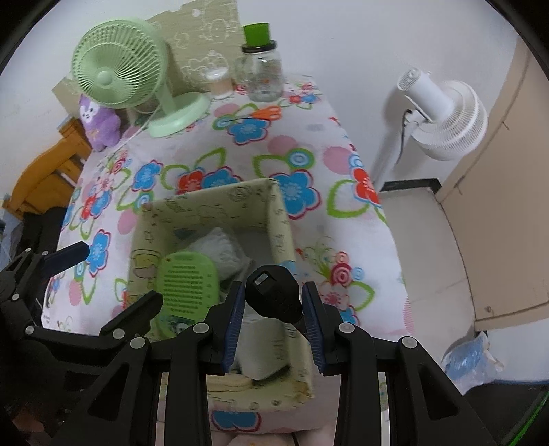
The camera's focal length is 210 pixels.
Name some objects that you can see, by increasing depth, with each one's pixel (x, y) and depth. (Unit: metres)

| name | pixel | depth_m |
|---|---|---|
| green plastic grater | [187, 282] | 0.187 |
| clear plastic bag | [220, 244] | 0.215 |
| storage box | [162, 225] | 0.224 |
| glass jar | [259, 69] | 0.332 |
| small white-lidded jar | [219, 79] | 0.386 |
| orange scissors | [270, 113] | 0.386 |

